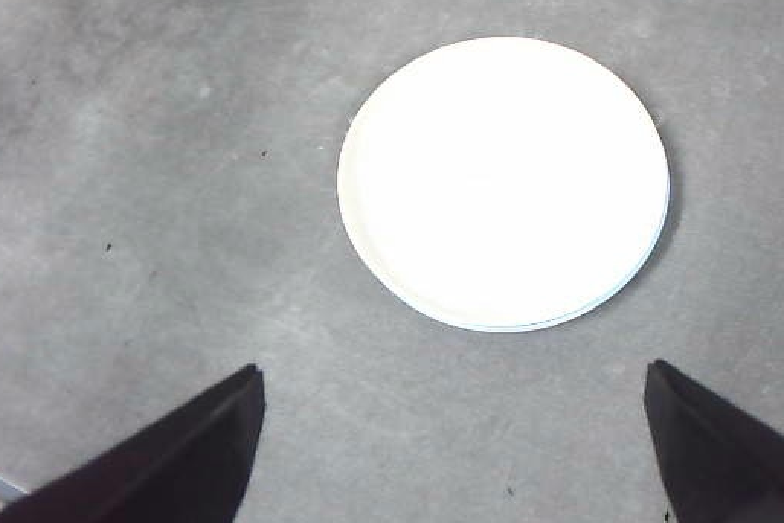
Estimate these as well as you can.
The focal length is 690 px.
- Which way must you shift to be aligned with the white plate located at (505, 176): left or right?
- Right
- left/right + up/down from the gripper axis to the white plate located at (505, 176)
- Right: 3.4 centimeters, down: 6.5 centimeters
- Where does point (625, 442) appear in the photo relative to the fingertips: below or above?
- Below
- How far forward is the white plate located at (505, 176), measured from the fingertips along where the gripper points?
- About 33.2 centimeters
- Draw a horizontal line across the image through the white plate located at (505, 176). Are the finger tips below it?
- Yes
